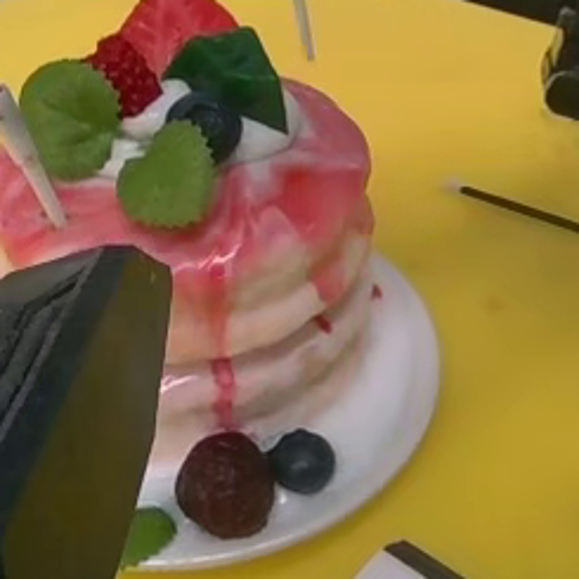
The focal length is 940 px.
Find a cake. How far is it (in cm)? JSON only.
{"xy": [185, 154], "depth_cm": 17.2}
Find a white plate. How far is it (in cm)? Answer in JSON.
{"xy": [374, 426], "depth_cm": 21.0}
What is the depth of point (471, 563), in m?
0.196
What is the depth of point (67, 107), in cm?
18.1
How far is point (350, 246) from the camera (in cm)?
20.6
